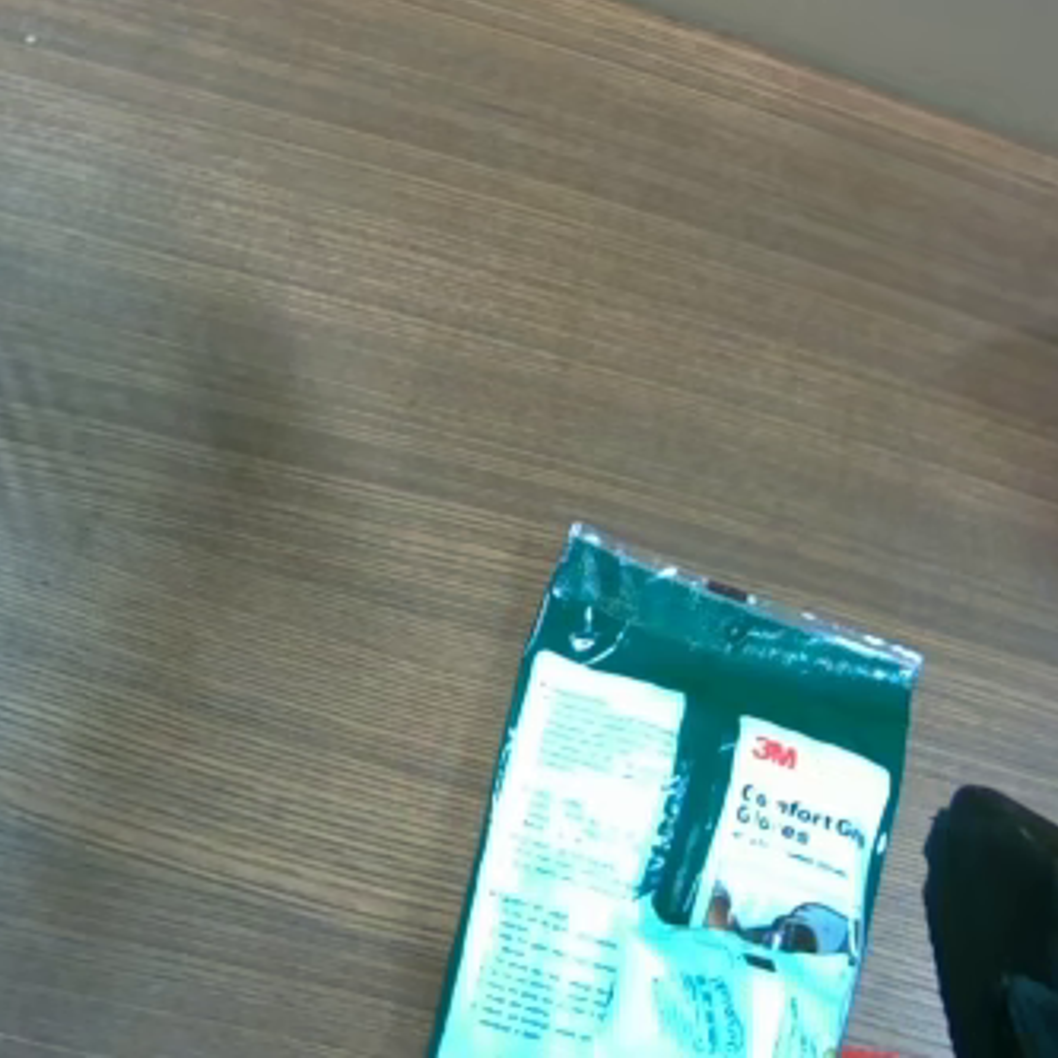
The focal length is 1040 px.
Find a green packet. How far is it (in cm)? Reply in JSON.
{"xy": [662, 935], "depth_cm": 30.3}
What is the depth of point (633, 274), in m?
0.40
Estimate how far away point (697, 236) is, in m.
0.41
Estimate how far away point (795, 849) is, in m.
0.33
